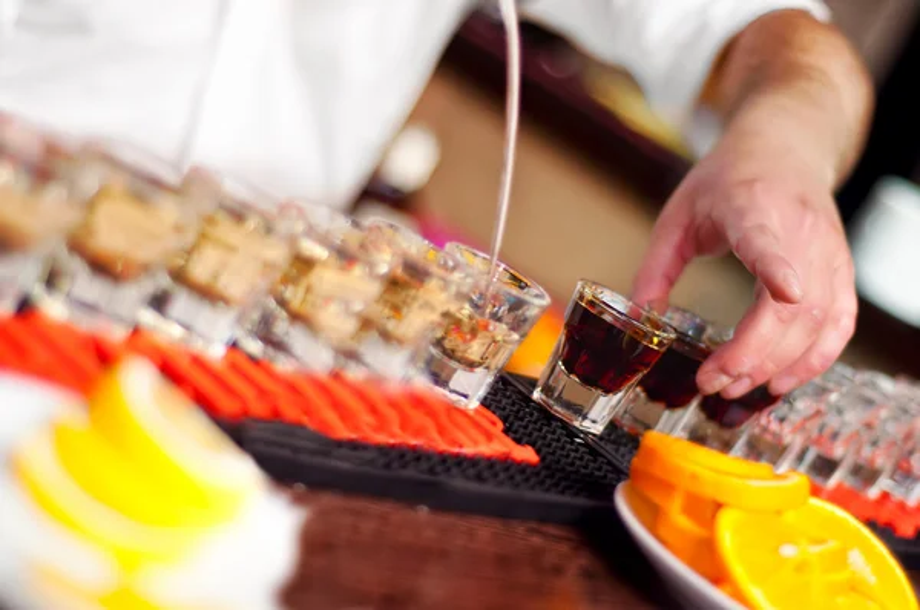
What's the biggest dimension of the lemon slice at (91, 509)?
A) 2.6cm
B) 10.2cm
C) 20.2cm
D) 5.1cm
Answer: D)
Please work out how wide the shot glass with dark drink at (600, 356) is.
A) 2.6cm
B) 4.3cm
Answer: B)
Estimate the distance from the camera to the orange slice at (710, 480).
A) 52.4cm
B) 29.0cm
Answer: A)
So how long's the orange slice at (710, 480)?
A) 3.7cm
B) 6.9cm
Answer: B)
